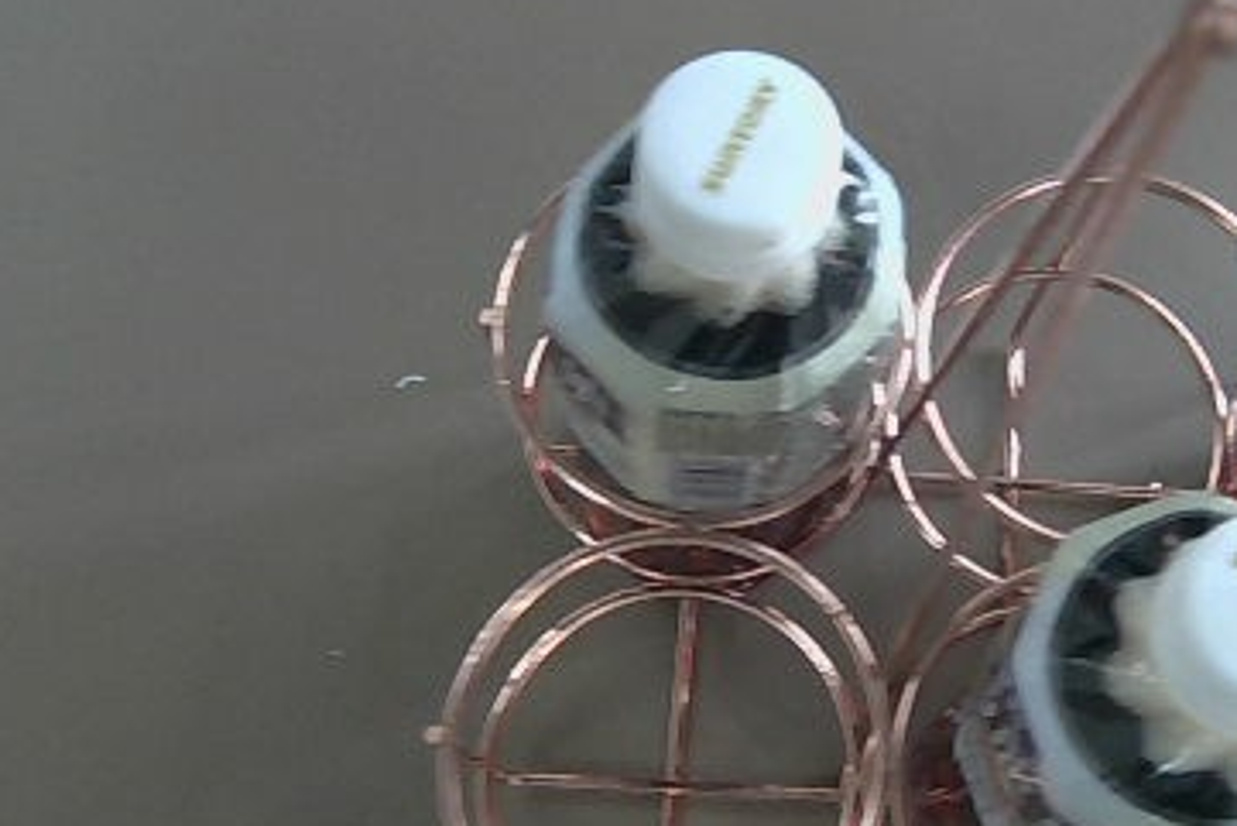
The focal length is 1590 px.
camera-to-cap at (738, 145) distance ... 10.7 inches
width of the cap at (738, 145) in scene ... 1.4 inches
